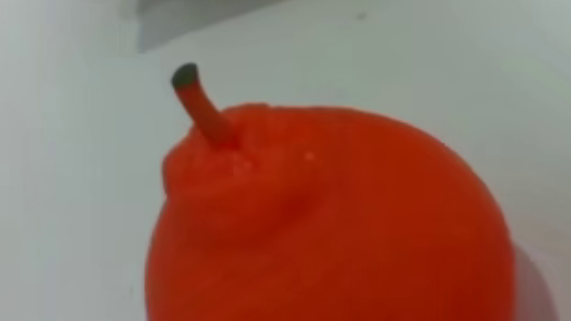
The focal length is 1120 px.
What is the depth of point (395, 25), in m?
0.319
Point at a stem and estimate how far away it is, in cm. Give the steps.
Position in the image: (203, 110)
Opposite edges: (178, 68), (225, 145)
Span in the image = √((225 - 178)² + (145 - 68)²) = 90 px
Actual span ≈ 1.8 cm
Distance = focal length × actual span / span in the image = 1120 × 1.8 / 90 = 22.4 cm
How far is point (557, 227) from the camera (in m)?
0.265
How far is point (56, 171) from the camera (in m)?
0.354
